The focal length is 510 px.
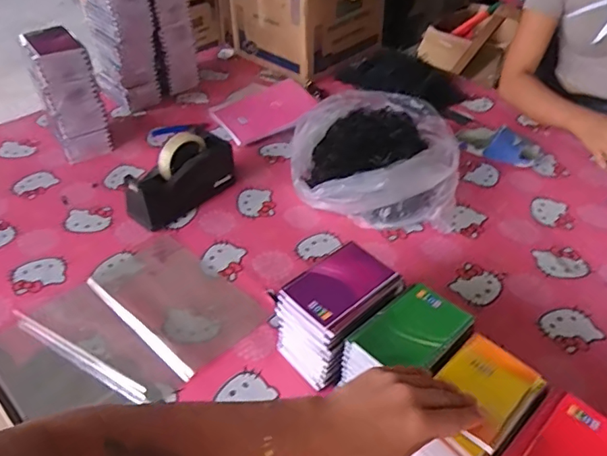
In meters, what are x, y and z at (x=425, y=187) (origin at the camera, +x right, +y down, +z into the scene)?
(0.220, -0.073, 0.922)

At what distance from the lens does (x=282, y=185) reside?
102.2cm

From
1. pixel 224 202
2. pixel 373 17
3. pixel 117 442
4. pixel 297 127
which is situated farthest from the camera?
pixel 373 17

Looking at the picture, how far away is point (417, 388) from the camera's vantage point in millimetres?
445

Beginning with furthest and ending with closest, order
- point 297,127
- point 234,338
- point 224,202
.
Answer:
1. point 297,127
2. point 224,202
3. point 234,338

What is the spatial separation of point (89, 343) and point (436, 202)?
1.985ft

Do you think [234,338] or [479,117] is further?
[479,117]

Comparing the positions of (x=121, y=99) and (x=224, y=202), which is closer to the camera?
(x=224, y=202)

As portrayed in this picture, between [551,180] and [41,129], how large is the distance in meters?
1.157

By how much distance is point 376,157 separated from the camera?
3.237 feet

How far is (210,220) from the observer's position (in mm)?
951

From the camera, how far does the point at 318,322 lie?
2.018 feet

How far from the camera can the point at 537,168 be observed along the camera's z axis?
107.6cm

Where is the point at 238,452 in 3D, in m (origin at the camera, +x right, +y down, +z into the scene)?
(-0.054, 0.186, 0.424)

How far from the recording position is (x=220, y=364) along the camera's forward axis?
718 millimetres

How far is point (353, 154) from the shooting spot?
977 millimetres

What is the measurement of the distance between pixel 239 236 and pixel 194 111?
47.2 centimetres

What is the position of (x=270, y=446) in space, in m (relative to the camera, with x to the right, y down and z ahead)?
(-0.027, 0.182, 0.428)

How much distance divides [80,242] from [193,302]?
10.80 inches

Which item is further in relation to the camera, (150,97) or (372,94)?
(150,97)

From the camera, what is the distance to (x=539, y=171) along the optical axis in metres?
1.073

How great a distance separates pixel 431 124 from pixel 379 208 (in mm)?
280

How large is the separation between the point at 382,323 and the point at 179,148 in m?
0.508
